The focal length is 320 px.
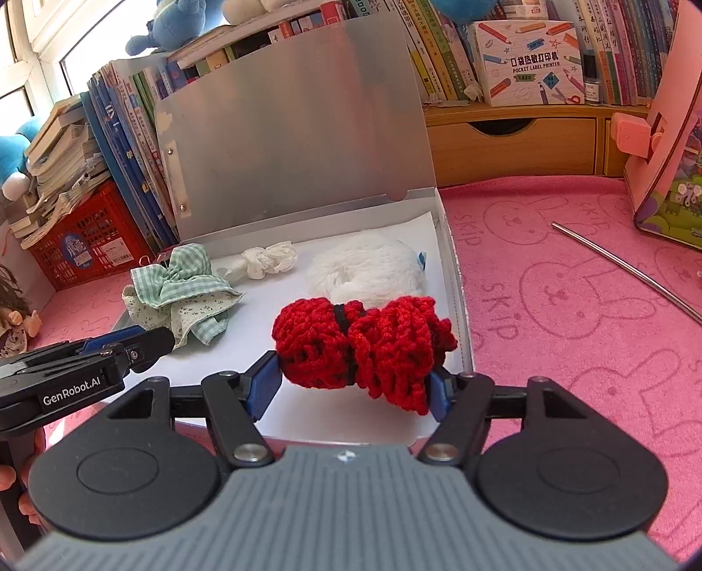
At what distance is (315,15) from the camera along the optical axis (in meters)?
0.263

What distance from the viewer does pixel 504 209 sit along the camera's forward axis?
0.296m

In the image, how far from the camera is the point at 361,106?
28.5cm

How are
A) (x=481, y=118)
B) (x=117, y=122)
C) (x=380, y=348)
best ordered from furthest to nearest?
(x=117, y=122) > (x=481, y=118) > (x=380, y=348)

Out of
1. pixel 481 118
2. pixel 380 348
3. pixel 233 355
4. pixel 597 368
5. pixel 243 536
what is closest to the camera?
pixel 243 536

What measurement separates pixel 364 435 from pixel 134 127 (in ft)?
1.442

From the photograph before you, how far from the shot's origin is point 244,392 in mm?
92

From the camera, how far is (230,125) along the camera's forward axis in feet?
1.056

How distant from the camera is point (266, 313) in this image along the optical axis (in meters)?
0.265

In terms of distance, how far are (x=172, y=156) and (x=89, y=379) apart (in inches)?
12.56

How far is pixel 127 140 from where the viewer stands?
33.5 centimetres

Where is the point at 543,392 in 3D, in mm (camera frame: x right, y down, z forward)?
(55, 32, 77)

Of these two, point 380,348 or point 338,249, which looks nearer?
point 380,348

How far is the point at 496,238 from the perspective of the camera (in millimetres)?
265

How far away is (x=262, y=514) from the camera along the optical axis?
0.040 meters

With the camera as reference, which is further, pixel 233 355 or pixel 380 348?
pixel 233 355

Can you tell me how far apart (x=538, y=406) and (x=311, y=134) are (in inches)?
12.23

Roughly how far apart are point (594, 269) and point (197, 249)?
356 millimetres

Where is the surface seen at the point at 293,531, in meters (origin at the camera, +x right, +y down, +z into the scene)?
(-0.008, 0.037, 0.037)

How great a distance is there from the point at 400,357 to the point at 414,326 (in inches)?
0.52

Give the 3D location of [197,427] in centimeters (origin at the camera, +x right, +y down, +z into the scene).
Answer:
(-8.0, 7.9, 14.9)

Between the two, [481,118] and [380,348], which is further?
[481,118]

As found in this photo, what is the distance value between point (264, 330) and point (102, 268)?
0.429 m
